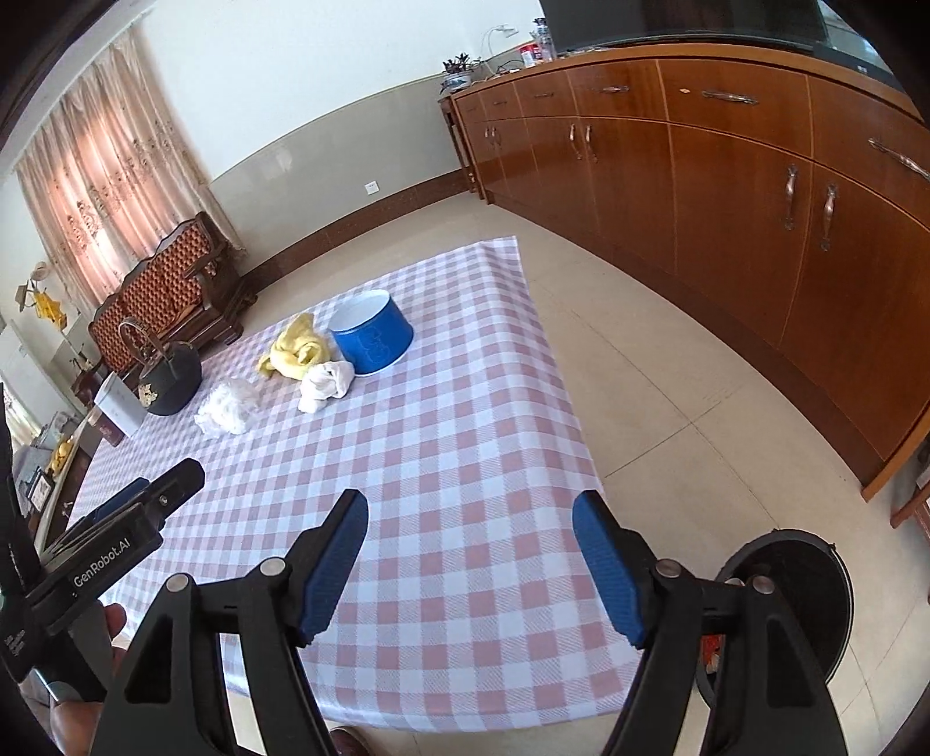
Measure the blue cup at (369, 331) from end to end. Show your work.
Physical size ≈ 6.8 cm
Opposite edges: (341, 351), (400, 311)
Size in the image = √((400 - 341)² + (351 - 311)²) = 71 px
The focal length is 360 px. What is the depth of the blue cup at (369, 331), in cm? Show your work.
Distance from the camera = focal length × physical size / size in the image = 360 × 6.8 / 71 = 34.5 cm
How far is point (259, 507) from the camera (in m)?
0.269
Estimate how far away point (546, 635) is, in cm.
14.9
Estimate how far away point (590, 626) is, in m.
0.151
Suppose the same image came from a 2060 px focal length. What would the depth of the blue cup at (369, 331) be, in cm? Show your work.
Distance from the camera = focal length × physical size / size in the image = 2060 × 6.8 / 71 = 197.3 cm
